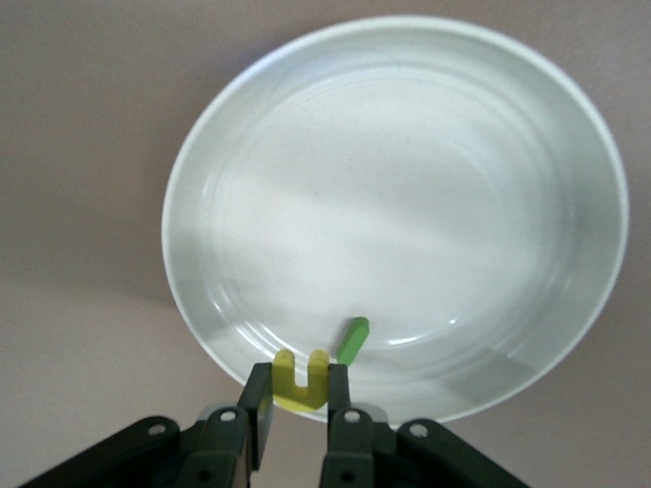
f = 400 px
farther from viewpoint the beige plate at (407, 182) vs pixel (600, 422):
pixel (600, 422)
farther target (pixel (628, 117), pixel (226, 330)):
pixel (226, 330)
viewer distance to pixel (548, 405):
0.238 m
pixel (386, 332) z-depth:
0.215 m
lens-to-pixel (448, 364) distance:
0.216 m
